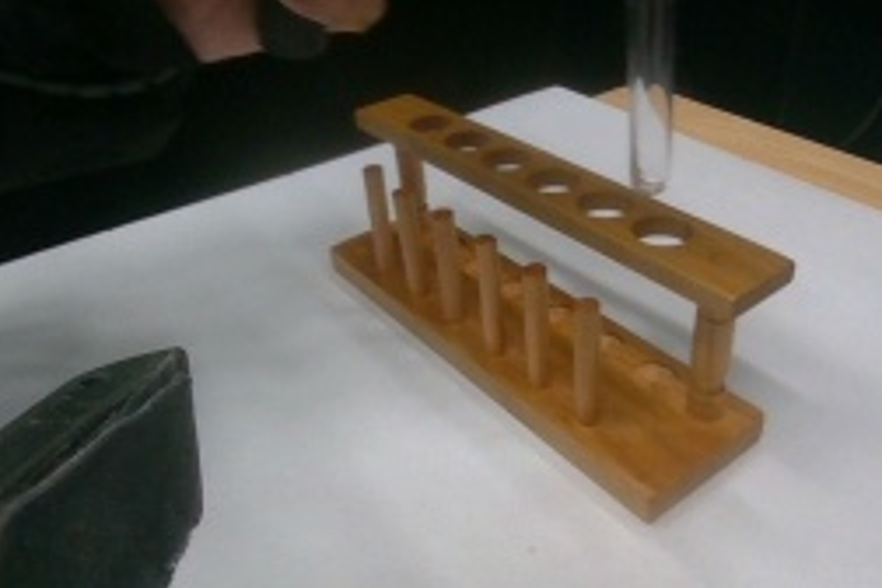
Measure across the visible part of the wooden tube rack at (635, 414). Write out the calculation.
True size ~ 10.3 cm
Opposite edges: (502, 403), (600, 178)
Size in pixels = sqrt((600 - 502)**2 + (403 - 178)**2) = 245 px
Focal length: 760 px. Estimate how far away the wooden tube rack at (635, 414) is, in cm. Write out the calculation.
Depth = focal length * true size / size in pixels = 760 * 10.3 / 245 = 32.0 cm
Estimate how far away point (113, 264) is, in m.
0.462
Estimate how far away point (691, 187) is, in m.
0.493
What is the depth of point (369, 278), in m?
0.401
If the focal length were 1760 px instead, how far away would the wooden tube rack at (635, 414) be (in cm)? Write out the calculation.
Depth = focal length * true size / size in pixels = 1760 * 10.3 / 245 = 74.0 cm
